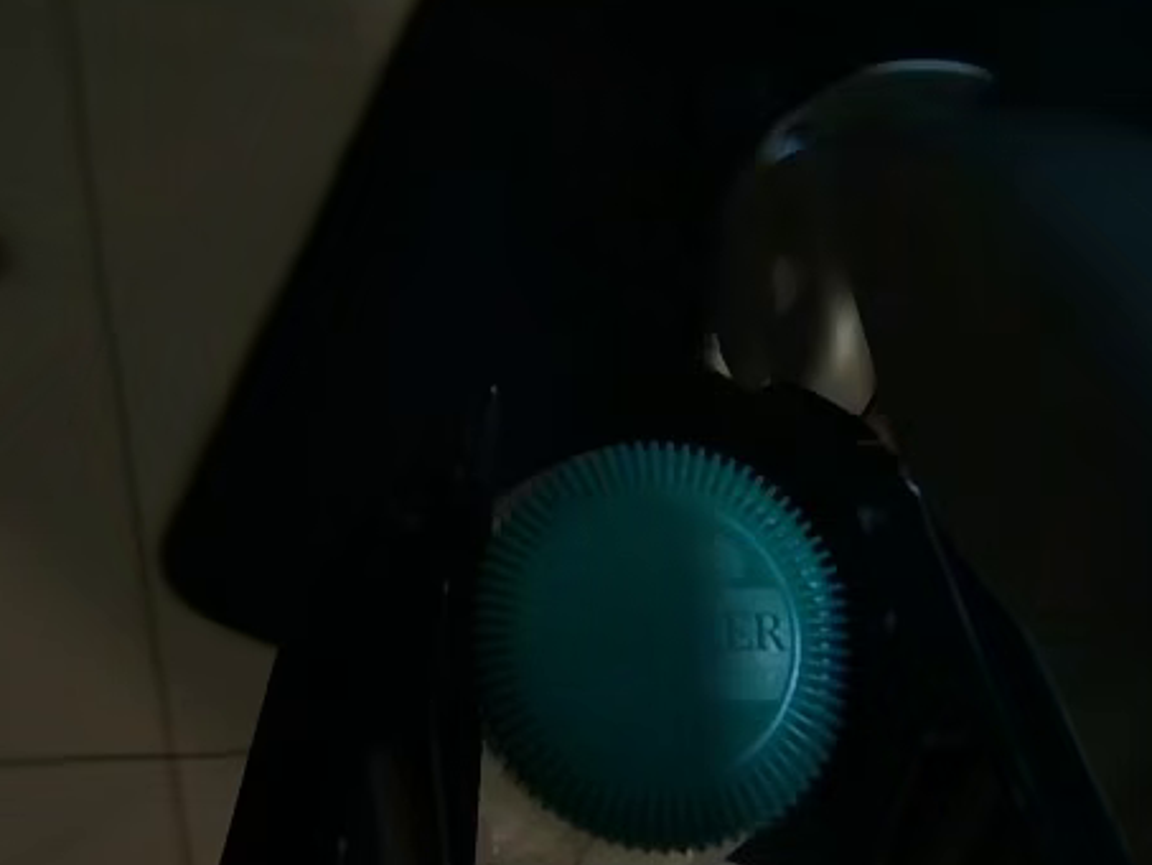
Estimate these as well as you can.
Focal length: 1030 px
From the look of it, the teal ridged cap is 7.6 centimeters from the camera.
The width across the teal ridged cap works out to 2.7 centimeters.
